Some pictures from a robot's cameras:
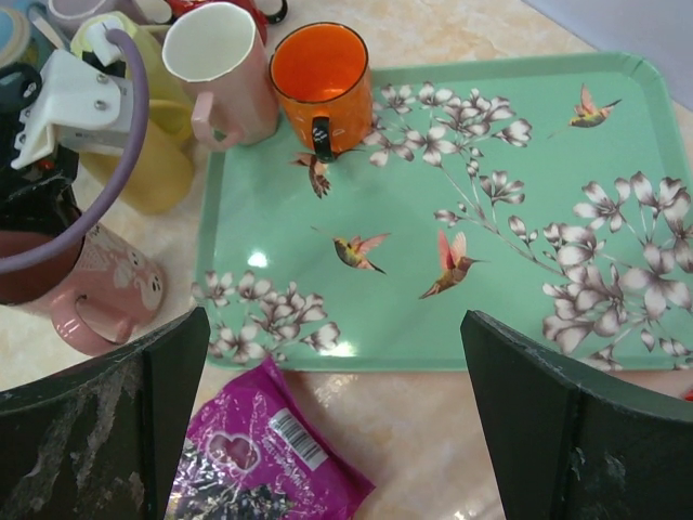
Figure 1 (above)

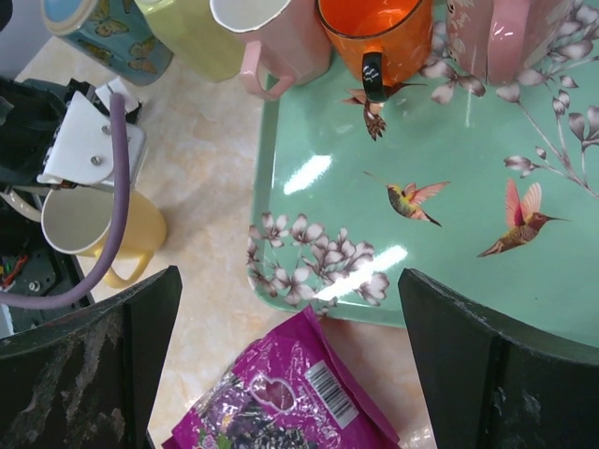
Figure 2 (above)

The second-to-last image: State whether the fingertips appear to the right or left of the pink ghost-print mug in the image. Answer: right
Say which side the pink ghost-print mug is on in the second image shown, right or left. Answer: right
